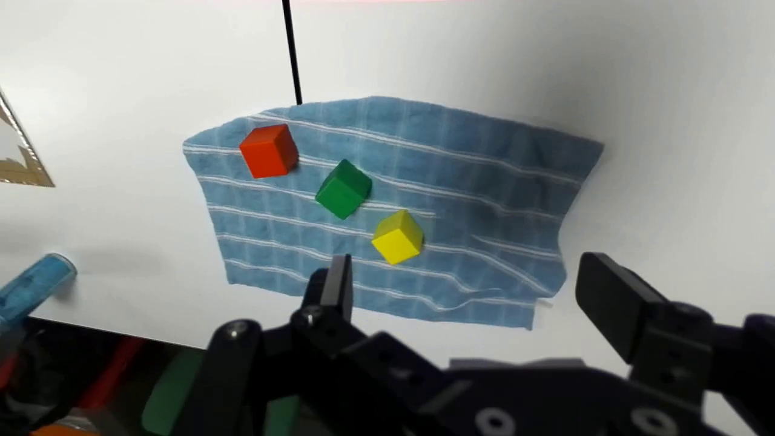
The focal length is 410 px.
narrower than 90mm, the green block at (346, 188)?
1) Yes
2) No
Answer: 1
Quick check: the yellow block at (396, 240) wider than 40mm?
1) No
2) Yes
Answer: 2
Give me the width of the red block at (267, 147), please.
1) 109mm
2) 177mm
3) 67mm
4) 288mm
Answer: 3
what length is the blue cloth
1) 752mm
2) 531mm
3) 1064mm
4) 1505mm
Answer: 2
